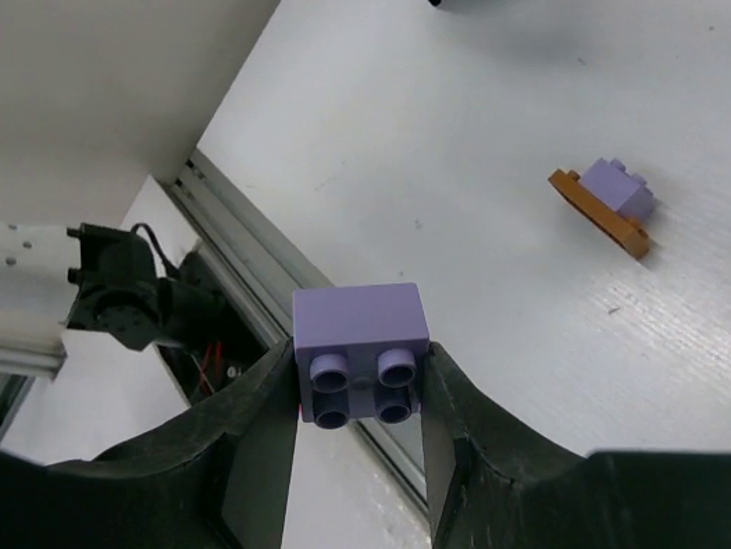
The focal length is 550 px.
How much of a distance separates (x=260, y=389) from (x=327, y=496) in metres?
0.330

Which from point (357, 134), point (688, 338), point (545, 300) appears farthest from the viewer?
point (357, 134)

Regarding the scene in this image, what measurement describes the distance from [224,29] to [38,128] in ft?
0.838

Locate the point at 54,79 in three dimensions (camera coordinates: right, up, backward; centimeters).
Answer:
(-35.8, 22.4, -63.7)

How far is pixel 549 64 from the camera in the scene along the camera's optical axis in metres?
0.387

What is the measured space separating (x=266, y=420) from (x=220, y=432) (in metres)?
0.018

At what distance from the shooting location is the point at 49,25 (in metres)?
0.609

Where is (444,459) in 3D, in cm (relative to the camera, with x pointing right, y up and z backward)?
(1.3, -3.0, -8.9)

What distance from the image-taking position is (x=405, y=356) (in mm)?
128

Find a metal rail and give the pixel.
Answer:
(288, 281)

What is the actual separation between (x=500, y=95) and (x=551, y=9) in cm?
7.2

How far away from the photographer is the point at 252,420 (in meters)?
0.091

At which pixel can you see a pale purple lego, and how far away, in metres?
[359, 350], 0.129 metres

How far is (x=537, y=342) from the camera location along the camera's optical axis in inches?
13.14

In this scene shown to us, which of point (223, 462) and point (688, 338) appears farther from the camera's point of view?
point (688, 338)

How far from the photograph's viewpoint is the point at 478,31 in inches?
17.40

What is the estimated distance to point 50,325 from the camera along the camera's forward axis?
0.788 metres

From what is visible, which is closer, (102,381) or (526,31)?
(526,31)

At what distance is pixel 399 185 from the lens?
451mm
